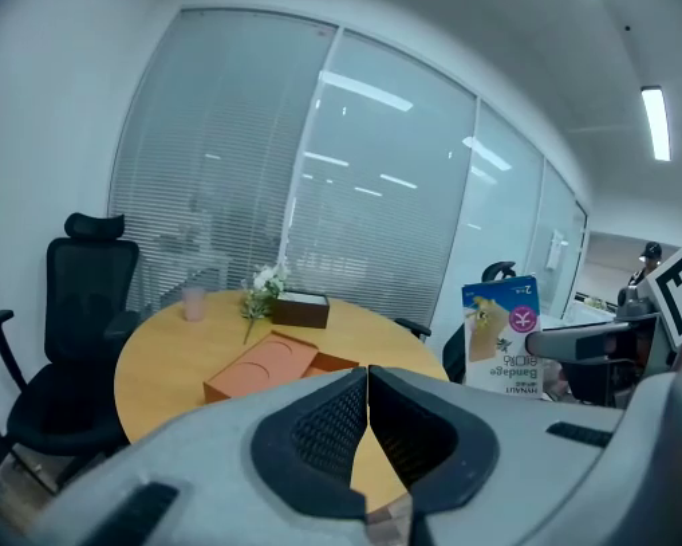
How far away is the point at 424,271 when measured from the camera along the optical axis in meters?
1.269

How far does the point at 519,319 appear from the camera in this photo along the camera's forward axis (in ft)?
0.552

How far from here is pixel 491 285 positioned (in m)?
0.190

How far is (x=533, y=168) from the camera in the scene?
1.307m

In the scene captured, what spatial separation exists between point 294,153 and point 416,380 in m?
1.117

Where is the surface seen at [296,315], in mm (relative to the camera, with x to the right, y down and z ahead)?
(-159, 154, 716)

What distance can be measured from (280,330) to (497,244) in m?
1.695

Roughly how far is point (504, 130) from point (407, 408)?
6.889ft

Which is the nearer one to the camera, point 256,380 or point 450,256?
point 256,380

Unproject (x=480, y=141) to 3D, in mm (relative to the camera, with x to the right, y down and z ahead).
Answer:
(1009, -973, 1125)

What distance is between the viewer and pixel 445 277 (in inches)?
51.50

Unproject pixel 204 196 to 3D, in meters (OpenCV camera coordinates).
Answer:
(-0.698, -0.380, 0.898)

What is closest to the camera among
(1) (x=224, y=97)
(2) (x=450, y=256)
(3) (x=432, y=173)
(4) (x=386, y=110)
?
(1) (x=224, y=97)

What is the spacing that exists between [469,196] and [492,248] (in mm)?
495

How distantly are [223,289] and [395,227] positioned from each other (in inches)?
40.79

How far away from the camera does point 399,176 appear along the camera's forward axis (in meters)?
1.080

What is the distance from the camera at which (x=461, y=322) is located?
4.771ft

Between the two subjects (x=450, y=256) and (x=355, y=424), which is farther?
(x=450, y=256)

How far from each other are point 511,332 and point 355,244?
0.989m

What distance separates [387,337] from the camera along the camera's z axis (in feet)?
2.521

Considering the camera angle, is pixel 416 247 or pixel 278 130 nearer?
pixel 278 130

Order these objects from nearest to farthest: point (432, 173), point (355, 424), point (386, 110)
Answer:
1. point (355, 424)
2. point (386, 110)
3. point (432, 173)

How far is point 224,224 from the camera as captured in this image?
958 millimetres
